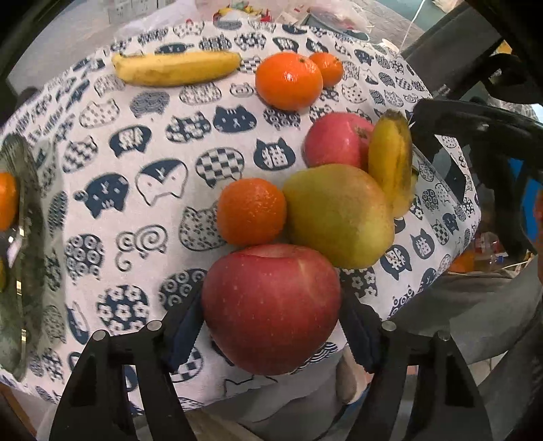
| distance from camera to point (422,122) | 74 mm |
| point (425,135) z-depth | 244 mm |
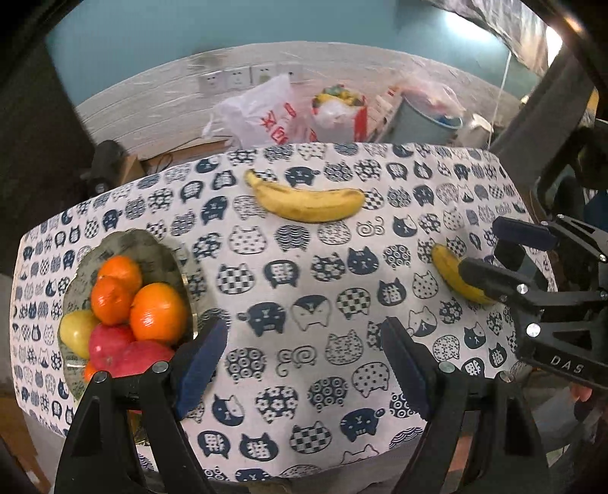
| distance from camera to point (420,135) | 657 mm |
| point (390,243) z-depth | 290 mm |
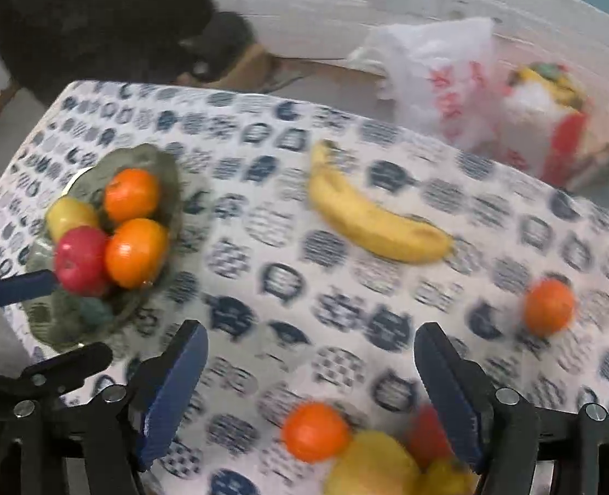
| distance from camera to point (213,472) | 223 mm |
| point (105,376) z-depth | 275 mm |
